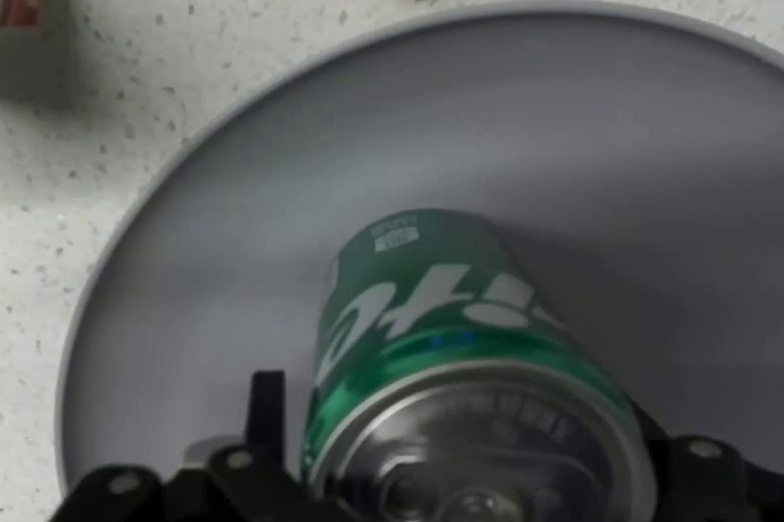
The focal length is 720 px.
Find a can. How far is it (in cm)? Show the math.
Location: (477, 444)
Edge pixels: (313, 391), (622, 391)
Size in the image = 622 - 313 = 309 px
Physical size: about 5.4 cm
Depth = focal length * physical size / size in the image = 720 * 5.4 / 309 = 12.6 cm
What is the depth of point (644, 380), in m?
0.219
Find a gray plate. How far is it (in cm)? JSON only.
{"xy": [691, 186], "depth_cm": 19.5}
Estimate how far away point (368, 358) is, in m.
0.129
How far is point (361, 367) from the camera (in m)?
0.129
